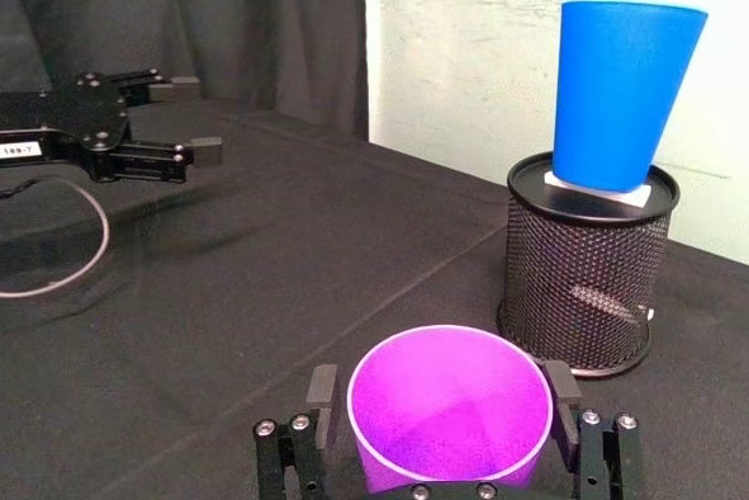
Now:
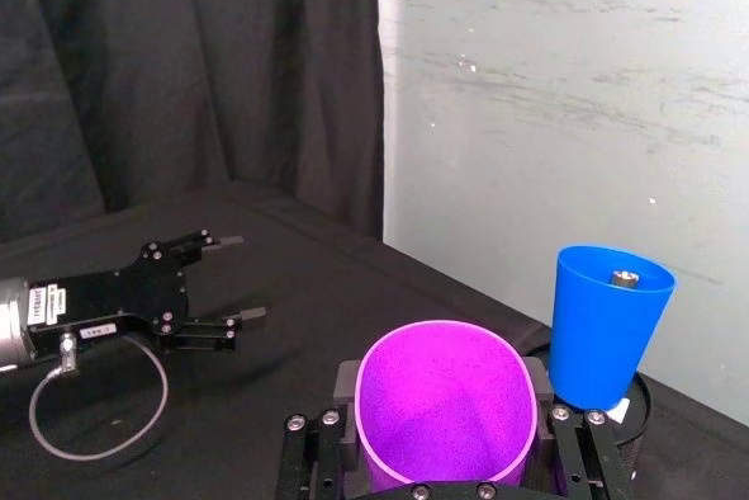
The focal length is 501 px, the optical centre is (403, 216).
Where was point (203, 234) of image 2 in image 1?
[152, 72]
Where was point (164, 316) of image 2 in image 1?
[97, 135]
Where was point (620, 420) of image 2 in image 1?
[641, 204]
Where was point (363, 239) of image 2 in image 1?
[345, 139]
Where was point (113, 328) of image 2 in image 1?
[36, 148]
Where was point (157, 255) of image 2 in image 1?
[94, 83]
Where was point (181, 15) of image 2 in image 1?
out of view
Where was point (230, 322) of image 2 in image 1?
[178, 148]
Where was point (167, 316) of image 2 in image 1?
[102, 135]
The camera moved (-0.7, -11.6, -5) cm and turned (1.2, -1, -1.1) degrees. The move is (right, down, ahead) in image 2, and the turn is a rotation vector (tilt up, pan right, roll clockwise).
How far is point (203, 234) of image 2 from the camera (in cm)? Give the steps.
In image 1: (152, 72)
Lens distortion: small
Corrected for the turn = (152, 72) rotated by (-1.2, 1, 1.1) degrees = (167, 80)
Disparity in y = 80 - 234 = -154 px
Pixels from centre = 80 - 216 = -136 px
Depth = (focal length * move down - pixels from centre * move ahead) / disparity = (501 * (-11.6) - (-136) * (-5)) / (-154) = (-5811.6 - 680) / (-154) = -6491.6 / (-154) = 42.2 cm
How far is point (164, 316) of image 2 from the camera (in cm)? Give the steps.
In image 1: (97, 135)
Lens distortion: small
Corrected for the turn = (97, 135) rotated by (-1.2, 1, 1.1) degrees = (111, 141)
Disparity in y = 141 - 316 = -175 px
Pixels from centre = 141 - 216 = -75 px
Depth = (focal length * move down - pixels from centre * move ahead) / disparity = (501 * (-11.6) - (-75) * (-5)) / (-175) = (-5811.6 - 375) / (-175) = -6186.6 / (-175) = 35.4 cm
